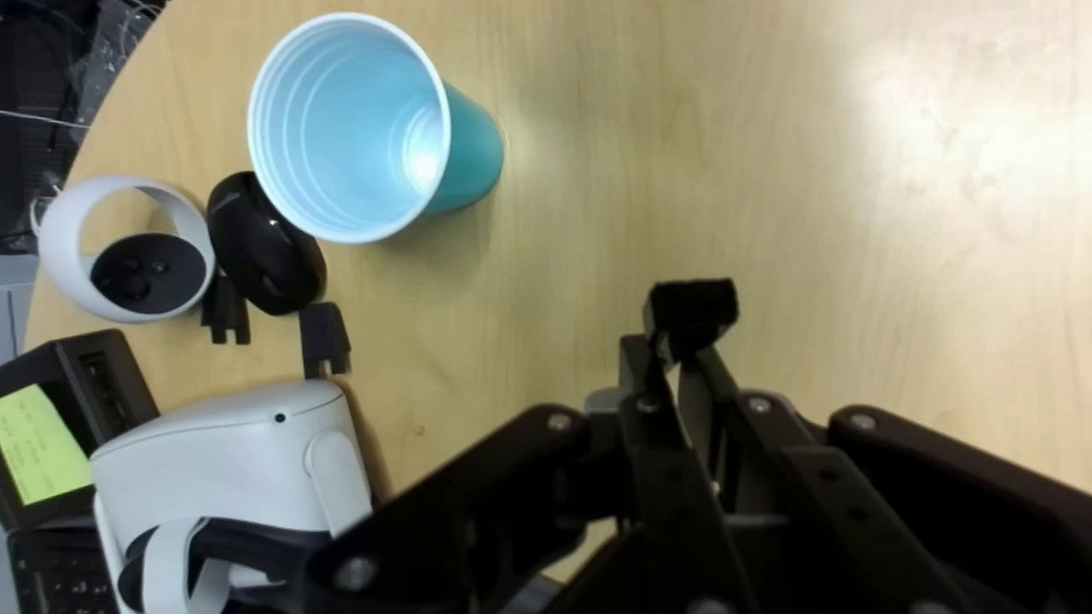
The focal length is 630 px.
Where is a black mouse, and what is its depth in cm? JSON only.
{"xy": [267, 252], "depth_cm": 39.0}
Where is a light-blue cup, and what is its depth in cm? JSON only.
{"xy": [377, 147], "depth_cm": 34.7}
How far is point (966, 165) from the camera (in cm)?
31.9
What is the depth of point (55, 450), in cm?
43.0
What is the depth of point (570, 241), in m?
0.377
